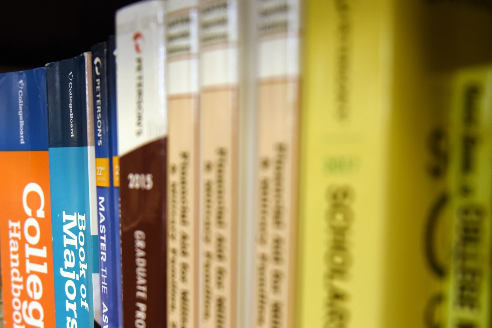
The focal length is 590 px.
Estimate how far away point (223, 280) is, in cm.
30.8
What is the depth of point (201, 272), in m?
0.32
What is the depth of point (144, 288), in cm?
35.0
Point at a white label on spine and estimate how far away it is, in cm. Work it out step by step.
Location: (141, 74)
Opposite edges: (139, 147), (142, 1)
Apparent span = √((142 - 139)² + (147 - 1)²) = 146 px
Real span ≈ 8.3 cm
Depth = focal length × real span / apparent span = 590 × 8.3 / 146 = 33.5 cm
